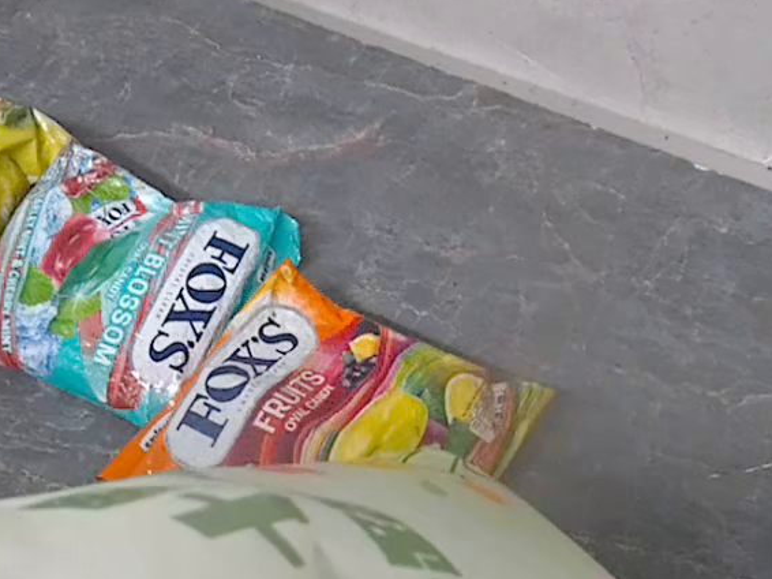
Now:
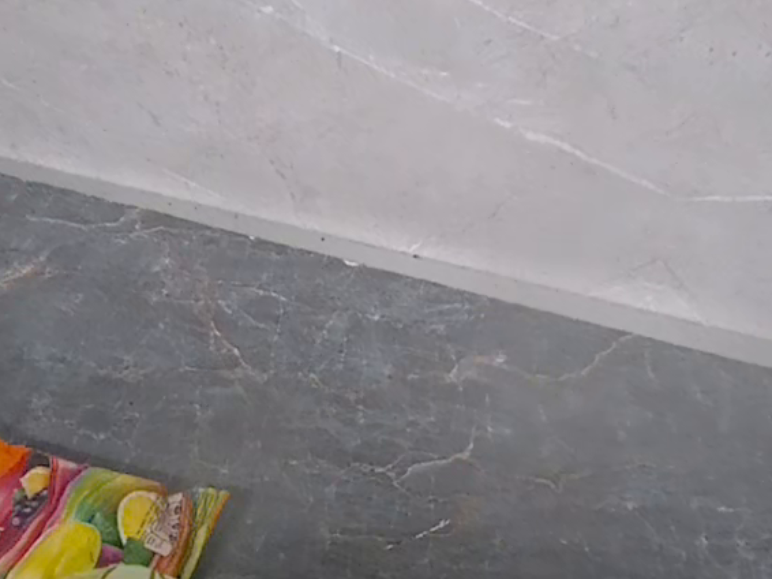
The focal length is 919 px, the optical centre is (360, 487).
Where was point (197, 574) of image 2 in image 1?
[510, 469]
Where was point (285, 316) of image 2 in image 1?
[623, 216]
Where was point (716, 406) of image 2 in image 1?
out of view
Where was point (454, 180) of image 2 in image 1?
out of view
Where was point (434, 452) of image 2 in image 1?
out of view
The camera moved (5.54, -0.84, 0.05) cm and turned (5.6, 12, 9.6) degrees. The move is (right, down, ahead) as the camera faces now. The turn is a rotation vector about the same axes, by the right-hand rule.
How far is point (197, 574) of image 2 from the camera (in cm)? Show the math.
In image 1: (510, 469)
Lens distortion: small
Corrected for the turn = (510, 469) rotated by (-5.6, -12, -9.6) degrees = (319, 550)
Parallax in x = 319 - 197 = 122 px
Pixels from centre = 319 - 360 = -41 px
Depth = (focal length * move right - pixels from centre * move ahead) / parallax = (919 * 5.54 - (-41) * 0.05) / 122 = (5091.26 - (-2.05)) / 122 = 5093.31 / 122 = 41.7 cm
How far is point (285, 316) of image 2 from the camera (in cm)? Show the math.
In image 1: (623, 216)
Lens distortion: small, but non-square pixels can throw off triangulation
Depth by eye ≈ 50.5 cm
